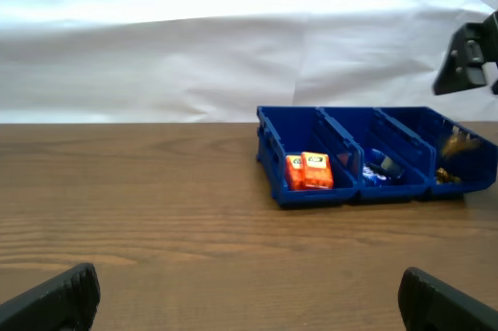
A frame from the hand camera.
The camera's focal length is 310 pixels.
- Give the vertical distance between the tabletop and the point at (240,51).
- 138 millimeters
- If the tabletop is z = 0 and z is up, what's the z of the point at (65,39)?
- 148 millimeters
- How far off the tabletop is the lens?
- 249 millimeters
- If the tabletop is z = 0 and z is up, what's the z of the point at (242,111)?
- 26 millimeters
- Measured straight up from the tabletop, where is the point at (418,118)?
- 65 millimeters
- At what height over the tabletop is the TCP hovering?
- 167 millimeters
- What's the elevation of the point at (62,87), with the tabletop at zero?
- 68 millimeters
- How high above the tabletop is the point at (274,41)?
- 157 millimeters
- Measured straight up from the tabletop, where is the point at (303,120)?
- 62 millimeters
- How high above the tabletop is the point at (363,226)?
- 0 millimeters
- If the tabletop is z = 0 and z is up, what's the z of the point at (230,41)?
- 154 millimeters
